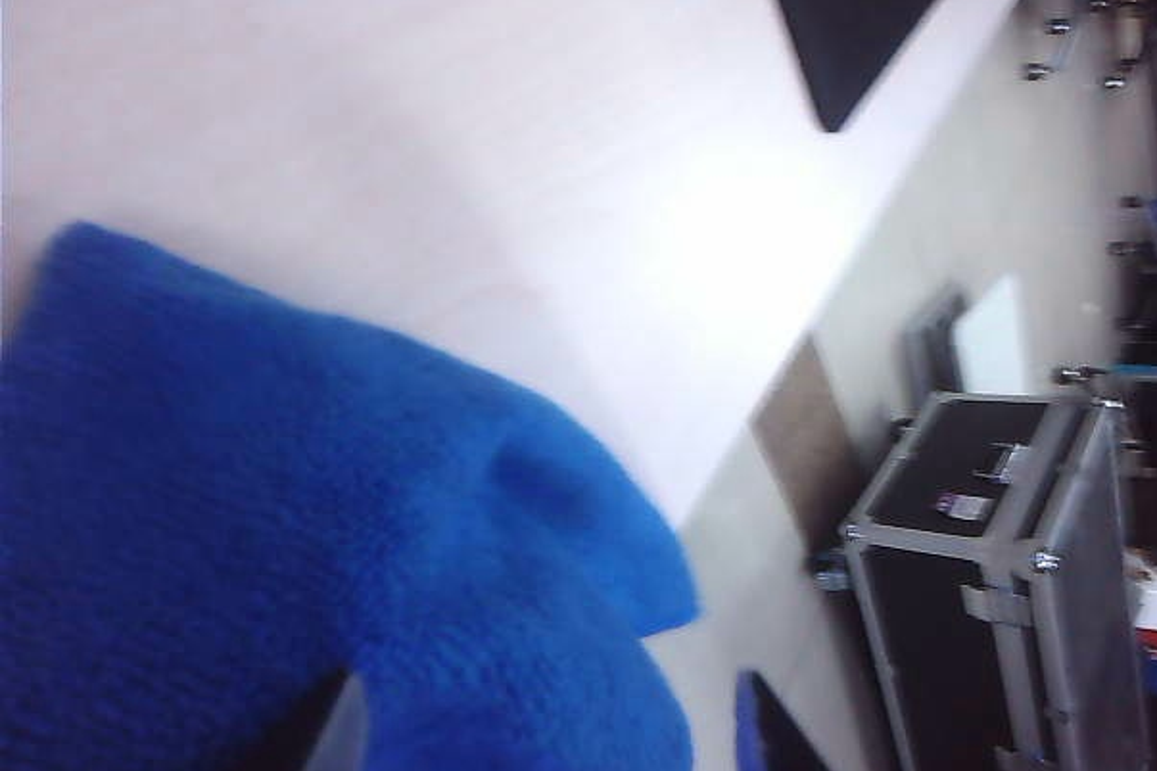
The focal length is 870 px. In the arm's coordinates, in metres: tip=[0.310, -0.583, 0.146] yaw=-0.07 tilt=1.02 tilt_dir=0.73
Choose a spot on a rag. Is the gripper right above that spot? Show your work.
Rag: pixel (288, 520)
Going straight down, the gripper lands at: (361, 633)
Gap right in the picture ~ -0.007 m
Gap up in the picture ~ 0.015 m
Picture right, in the arm's axes = (cos(yaw), sin(yaw)) = (cos(-0.07), sin(-0.07)) = (0.998, -0.070)
Picture up, in the arm's axes = (-sin(yaw), cos(yaw)) = (0.070, 0.998)
Move = gap right * picture right + gap up * picture up = -0.007 * (0.998, -0.070) + 0.015 * (0.070, 0.998) = (-0.006, 0.015) m
Goal = tip + move = (0.310, -0.583) + (-0.006, 0.015) = (0.304, -0.568) m
Length of the move = sqrt((-0.006)**2 + 0.015**2) = 0.016 m
Lined up (within 0.02 m)? 0.016 < 0.02, so yes
